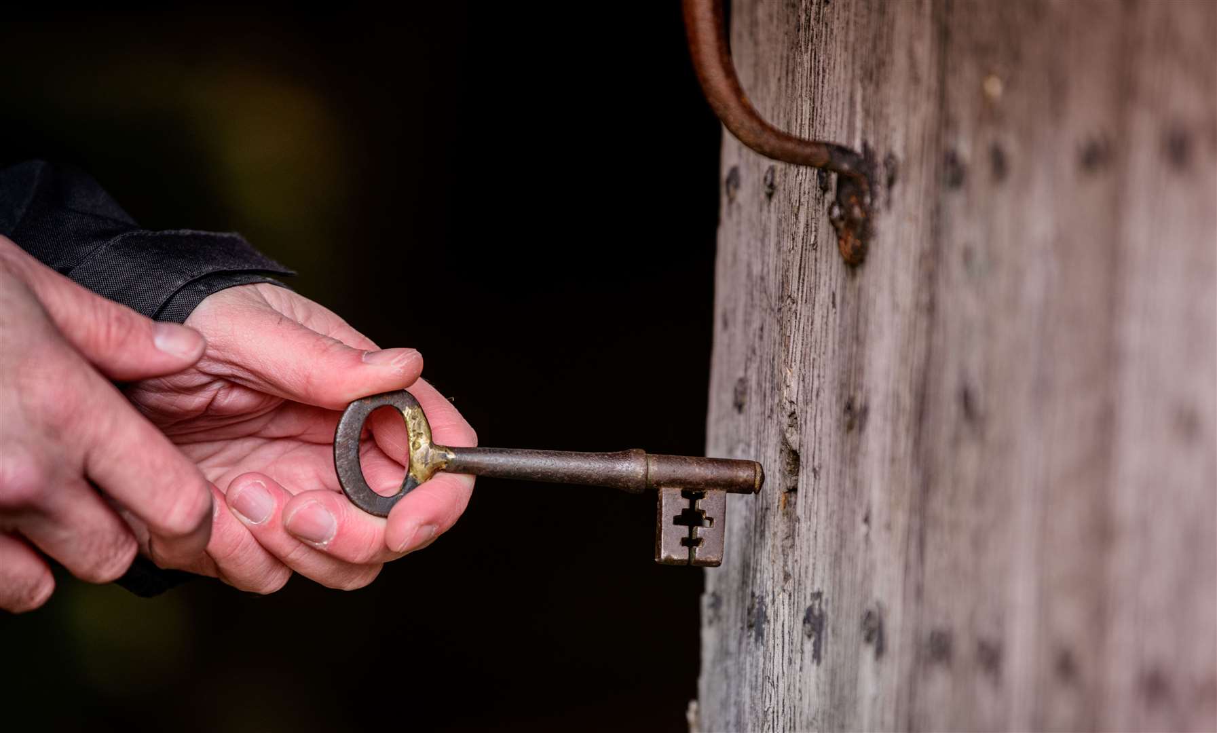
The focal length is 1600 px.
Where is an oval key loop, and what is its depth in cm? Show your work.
Location: (415, 436)
Edges: (347, 497), (420, 406)
Size in pixels = sqrt((420 - 347)^2 + (497 - 406)^2) = 117 px
Real size: about 3.5 cm
Depth = focal length * real size / size in pixels = 1600 * 3.5 / 117 = 47.9 cm
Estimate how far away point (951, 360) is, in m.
0.36
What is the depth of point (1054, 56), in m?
0.33
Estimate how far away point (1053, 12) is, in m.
0.33
